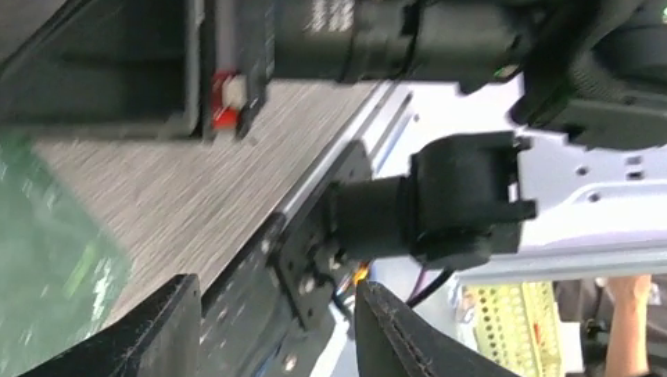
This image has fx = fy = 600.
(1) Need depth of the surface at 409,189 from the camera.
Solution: 17.4 in, roughly.
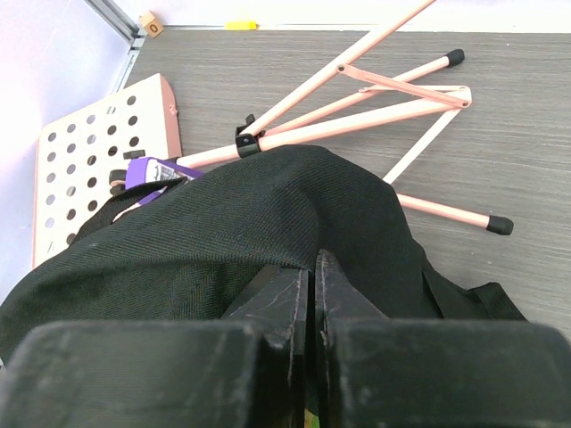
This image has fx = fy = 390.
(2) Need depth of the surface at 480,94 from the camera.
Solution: 19.7 in, roughly.
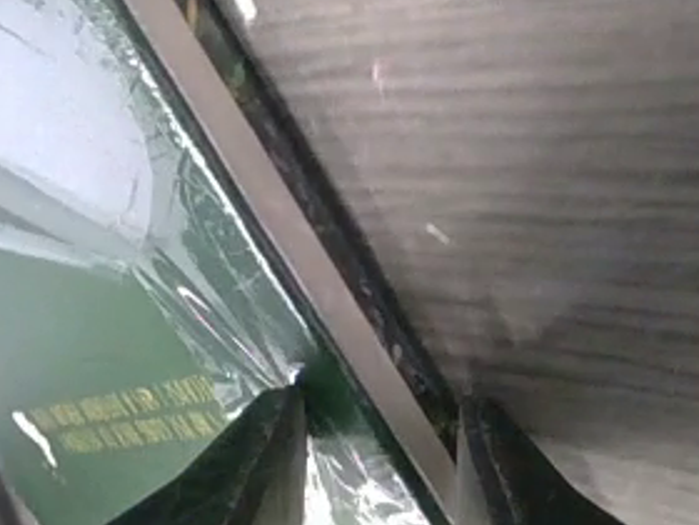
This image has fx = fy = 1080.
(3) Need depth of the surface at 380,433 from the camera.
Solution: 5.8 in, roughly.
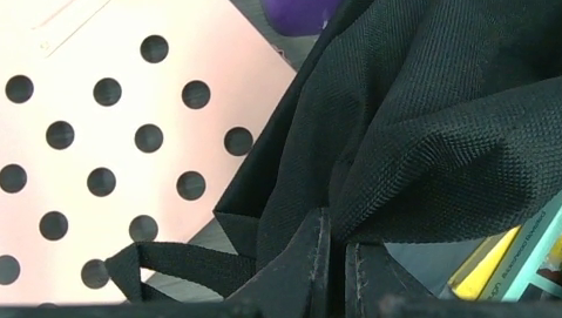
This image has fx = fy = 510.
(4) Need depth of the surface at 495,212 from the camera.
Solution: 4.4 in, roughly.
